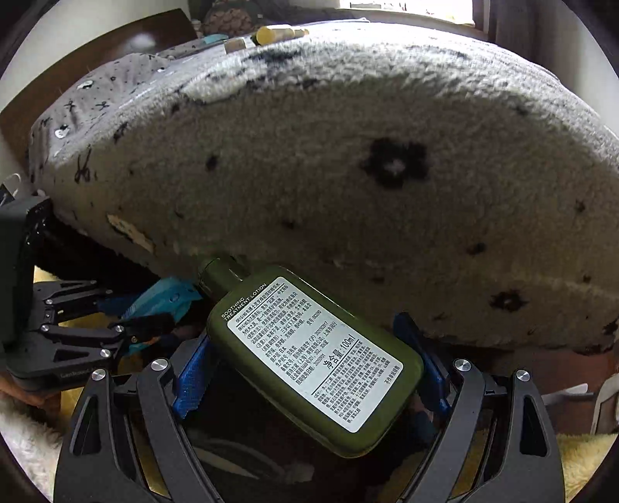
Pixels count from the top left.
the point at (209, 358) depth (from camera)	9 cm
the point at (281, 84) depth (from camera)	10 cm
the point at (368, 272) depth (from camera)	14 cm
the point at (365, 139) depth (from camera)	10 cm
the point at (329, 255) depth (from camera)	14 cm
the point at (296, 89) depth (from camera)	10 cm
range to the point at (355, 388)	7 cm
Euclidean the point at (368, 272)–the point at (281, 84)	12 cm
